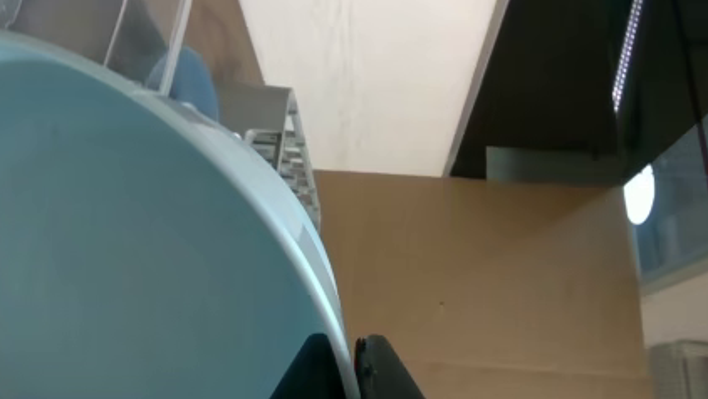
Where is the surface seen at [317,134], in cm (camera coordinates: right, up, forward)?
(-7.5, 13.4, 111.7)

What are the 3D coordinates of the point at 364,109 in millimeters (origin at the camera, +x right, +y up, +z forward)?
(19, 167, 1007)

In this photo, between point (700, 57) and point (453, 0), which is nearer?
point (453, 0)

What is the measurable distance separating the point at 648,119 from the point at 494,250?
52.8cm

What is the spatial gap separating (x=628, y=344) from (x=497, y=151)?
19.95 inches

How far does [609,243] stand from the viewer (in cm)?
121.6

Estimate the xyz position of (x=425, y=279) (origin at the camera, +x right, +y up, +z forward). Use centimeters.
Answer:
(15.2, -17.0, 118.9)

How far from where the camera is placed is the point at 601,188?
1.263m

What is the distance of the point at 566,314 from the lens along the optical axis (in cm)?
116.0

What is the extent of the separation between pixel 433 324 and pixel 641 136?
70.8 centimetres

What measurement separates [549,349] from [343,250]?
47.2 cm

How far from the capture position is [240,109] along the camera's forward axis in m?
0.629

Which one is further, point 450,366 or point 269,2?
point 450,366

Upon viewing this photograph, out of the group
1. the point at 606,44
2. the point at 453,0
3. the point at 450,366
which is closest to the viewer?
the point at 453,0

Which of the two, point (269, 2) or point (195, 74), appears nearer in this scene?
point (195, 74)

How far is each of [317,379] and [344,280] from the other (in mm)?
1123

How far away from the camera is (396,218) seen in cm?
124.1

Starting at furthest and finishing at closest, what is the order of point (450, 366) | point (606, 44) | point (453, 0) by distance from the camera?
point (606, 44), point (450, 366), point (453, 0)

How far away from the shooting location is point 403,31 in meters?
0.788

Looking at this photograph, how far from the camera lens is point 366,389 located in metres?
0.075

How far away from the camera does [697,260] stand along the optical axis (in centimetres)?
238.3

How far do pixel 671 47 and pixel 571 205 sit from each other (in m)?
0.433

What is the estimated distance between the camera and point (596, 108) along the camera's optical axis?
1257 millimetres
